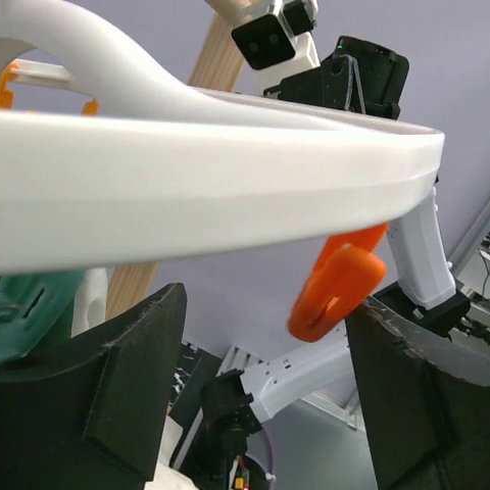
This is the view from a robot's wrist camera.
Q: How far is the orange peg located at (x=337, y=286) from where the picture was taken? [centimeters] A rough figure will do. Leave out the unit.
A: 12
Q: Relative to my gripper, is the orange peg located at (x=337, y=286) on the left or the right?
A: right
